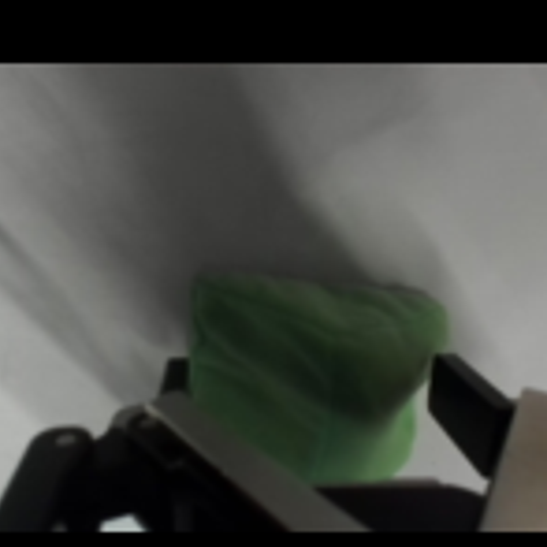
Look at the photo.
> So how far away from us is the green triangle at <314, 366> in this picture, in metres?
0.138 m, roughly.
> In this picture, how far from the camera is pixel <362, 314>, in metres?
Depth: 0.149 m.
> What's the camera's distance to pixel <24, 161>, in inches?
Approximately 6.0 in.
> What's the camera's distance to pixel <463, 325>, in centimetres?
19.3 cm, roughly.
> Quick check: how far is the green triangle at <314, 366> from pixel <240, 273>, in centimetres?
Around 5.3 cm.
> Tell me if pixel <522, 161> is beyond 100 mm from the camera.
yes
